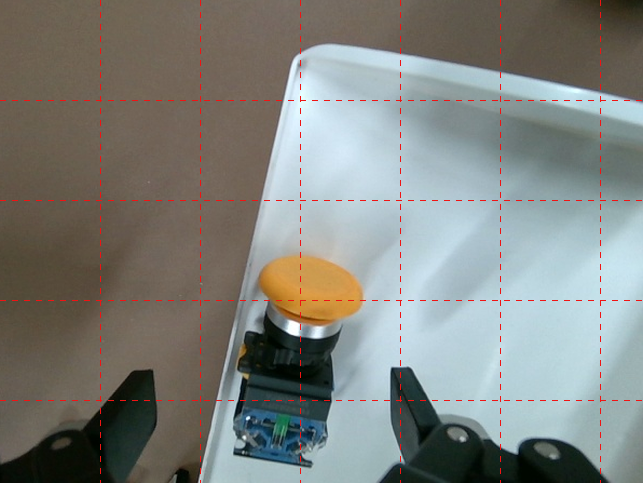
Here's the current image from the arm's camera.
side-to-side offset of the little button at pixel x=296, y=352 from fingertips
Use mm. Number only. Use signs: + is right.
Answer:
9
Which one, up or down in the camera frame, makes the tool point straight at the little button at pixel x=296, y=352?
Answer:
up
